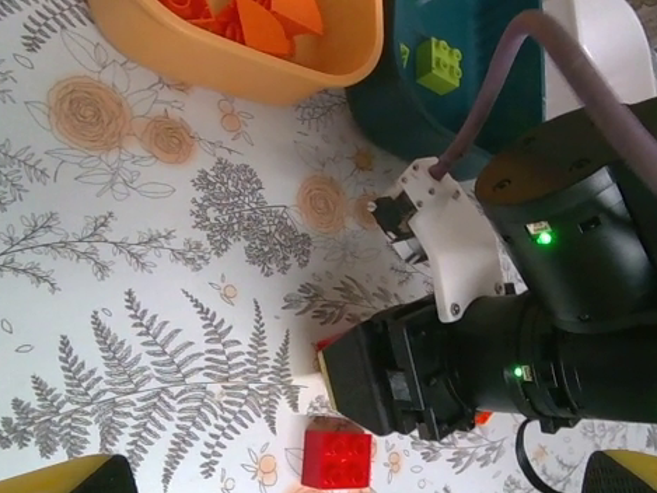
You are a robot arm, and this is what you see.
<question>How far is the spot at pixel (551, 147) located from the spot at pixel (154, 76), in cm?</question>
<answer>about 22.2 cm</answer>
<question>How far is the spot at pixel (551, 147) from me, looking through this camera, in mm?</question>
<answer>about 184 mm</answer>
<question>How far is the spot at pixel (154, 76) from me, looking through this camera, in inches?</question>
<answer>about 12.2 in</answer>
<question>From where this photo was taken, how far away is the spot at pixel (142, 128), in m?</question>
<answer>about 0.300 m</answer>
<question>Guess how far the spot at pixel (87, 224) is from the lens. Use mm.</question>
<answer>about 273 mm</answer>
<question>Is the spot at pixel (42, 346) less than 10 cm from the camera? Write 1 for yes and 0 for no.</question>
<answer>0</answer>
